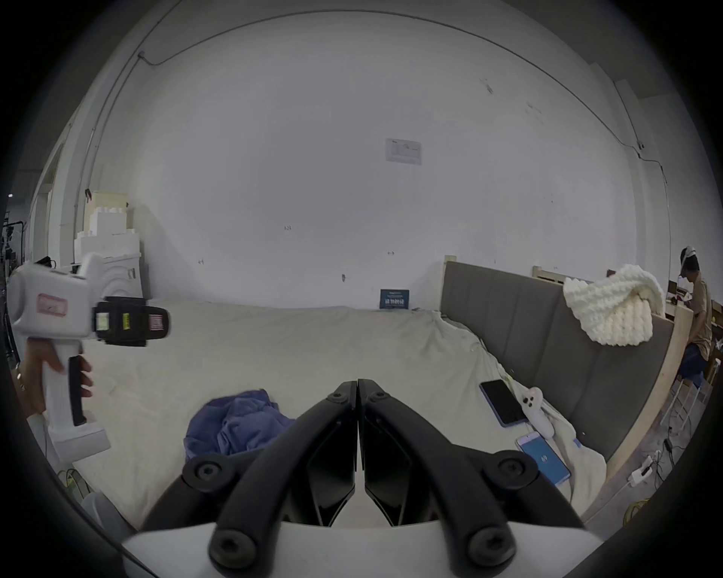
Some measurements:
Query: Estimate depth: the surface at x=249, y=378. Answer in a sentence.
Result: In this image, the depth of the surface at x=249, y=378 is roughly 51.1 cm.
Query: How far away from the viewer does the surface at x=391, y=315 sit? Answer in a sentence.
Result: The camera is separated from the surface at x=391, y=315 by 111.8 cm.
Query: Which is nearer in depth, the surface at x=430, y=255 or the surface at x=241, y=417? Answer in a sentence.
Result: Depth-wise, of the surface at x=430, y=255 and the surface at x=241, y=417, the nearer is the surface at x=241, y=417.
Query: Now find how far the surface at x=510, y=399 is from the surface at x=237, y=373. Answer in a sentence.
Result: The straight-line distance between the surface at x=237, y=373 and the surface at x=510, y=399 is 75.2 cm.
